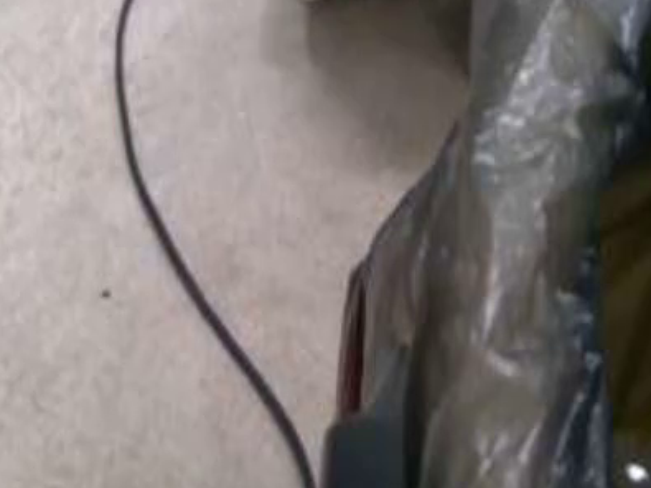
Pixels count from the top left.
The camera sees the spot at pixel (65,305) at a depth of 521 mm.
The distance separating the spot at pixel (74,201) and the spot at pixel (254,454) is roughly 206 mm.
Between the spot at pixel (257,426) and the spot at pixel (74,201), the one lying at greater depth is the spot at pixel (74,201).
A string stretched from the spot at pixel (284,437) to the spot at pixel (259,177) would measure 178 mm.
